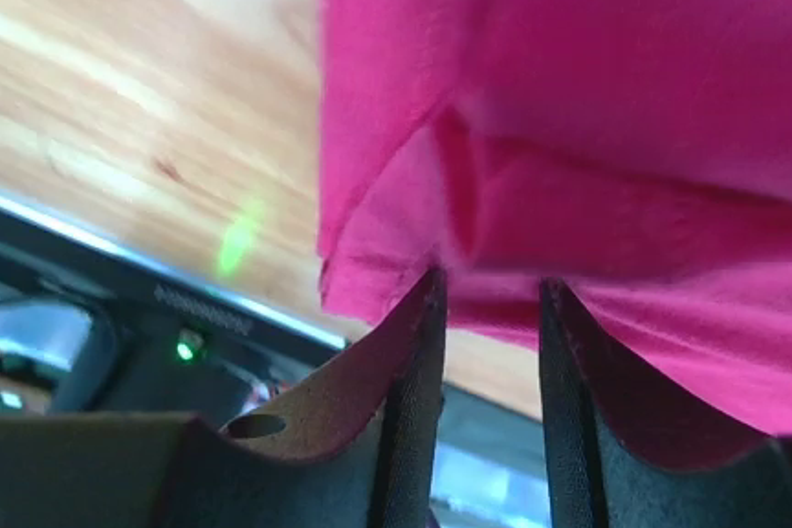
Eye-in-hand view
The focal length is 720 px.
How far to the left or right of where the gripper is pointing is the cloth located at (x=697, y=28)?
2.3 centimetres right
